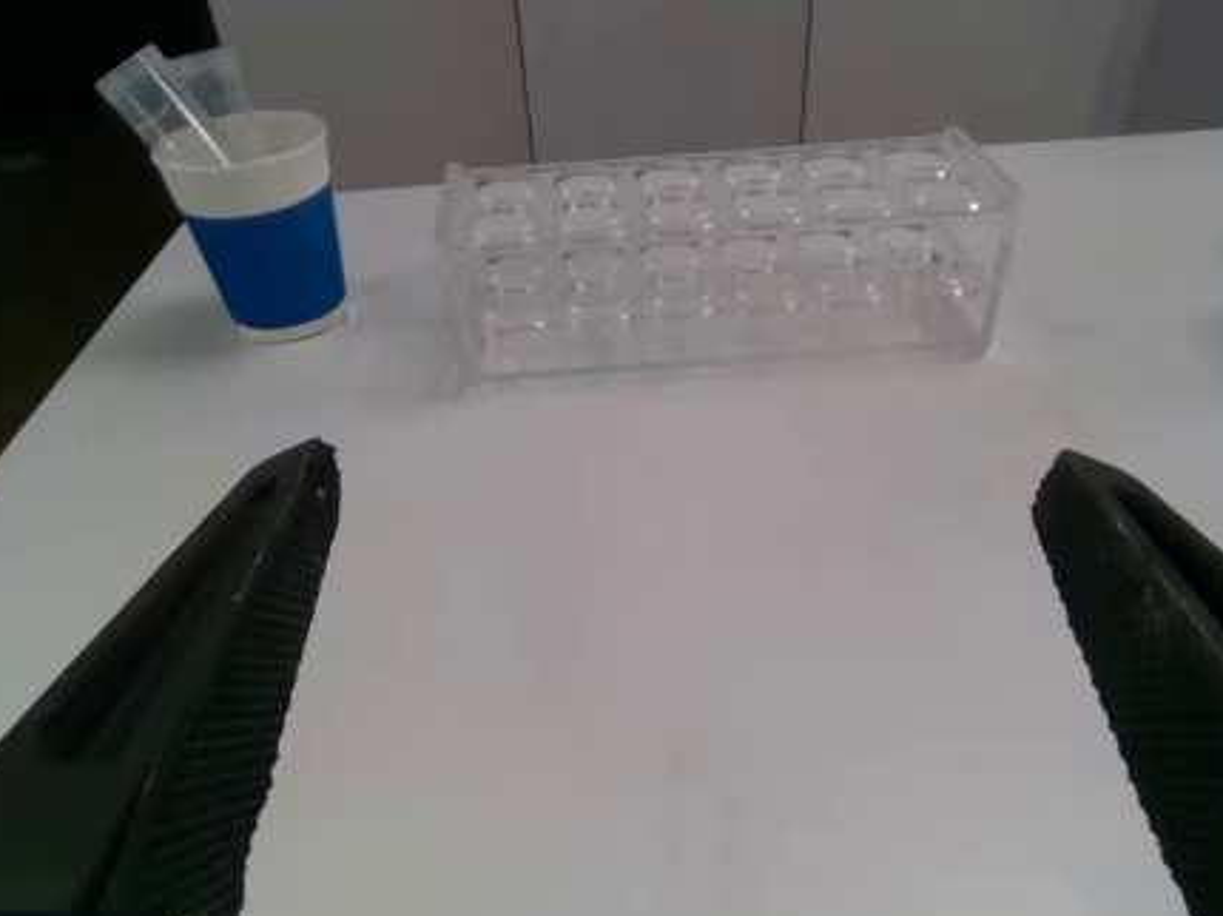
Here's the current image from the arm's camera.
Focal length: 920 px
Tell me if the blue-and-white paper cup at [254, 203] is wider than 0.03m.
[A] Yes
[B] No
[A] Yes
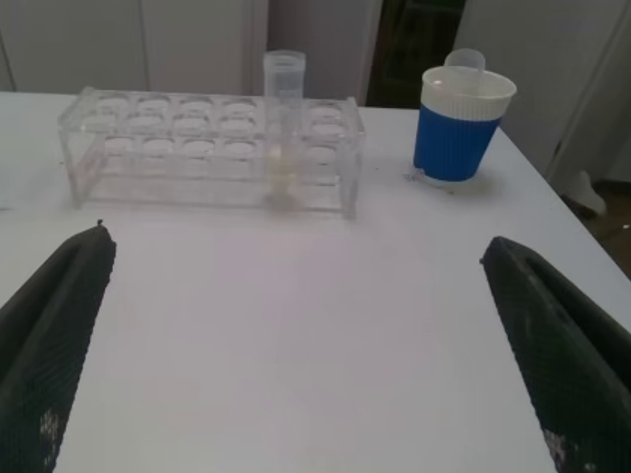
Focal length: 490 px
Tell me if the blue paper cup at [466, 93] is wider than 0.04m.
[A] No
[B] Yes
[B] Yes
